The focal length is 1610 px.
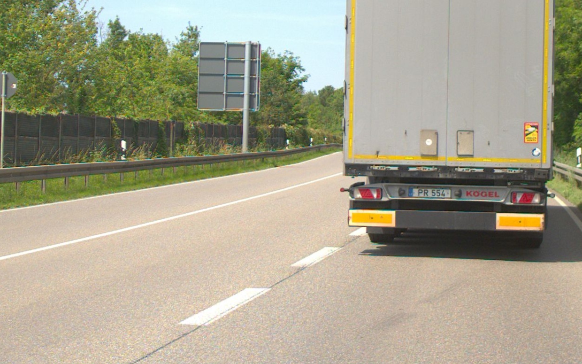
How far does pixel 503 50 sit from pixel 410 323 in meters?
6.82

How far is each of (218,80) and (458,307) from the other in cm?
6337

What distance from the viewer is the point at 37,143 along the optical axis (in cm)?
3975

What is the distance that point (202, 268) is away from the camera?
1811 cm

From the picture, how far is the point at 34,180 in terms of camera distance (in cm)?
3452

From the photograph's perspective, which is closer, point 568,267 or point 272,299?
point 272,299

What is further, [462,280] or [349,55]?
[349,55]

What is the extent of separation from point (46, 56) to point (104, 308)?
31.3m

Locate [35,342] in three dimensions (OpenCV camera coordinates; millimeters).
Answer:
(-1854, 1156, 11629)

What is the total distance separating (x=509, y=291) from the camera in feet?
53.4

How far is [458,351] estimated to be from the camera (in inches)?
460

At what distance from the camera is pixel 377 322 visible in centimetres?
1326

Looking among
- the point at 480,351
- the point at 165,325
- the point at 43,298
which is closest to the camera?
the point at 480,351

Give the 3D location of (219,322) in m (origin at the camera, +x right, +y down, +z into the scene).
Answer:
(-0.57, 1.12, 12.97)

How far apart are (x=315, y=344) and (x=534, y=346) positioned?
170cm

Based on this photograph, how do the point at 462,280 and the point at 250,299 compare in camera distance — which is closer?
the point at 250,299

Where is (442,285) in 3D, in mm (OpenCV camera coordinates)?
(1555, 1059, 16669)

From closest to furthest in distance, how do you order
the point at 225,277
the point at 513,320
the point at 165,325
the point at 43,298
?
the point at 165,325
the point at 513,320
the point at 43,298
the point at 225,277

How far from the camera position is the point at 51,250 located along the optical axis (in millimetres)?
20876

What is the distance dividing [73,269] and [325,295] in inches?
150

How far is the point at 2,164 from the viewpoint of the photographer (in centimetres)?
3692

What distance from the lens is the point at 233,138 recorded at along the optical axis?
238ft

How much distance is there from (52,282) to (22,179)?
17585 millimetres
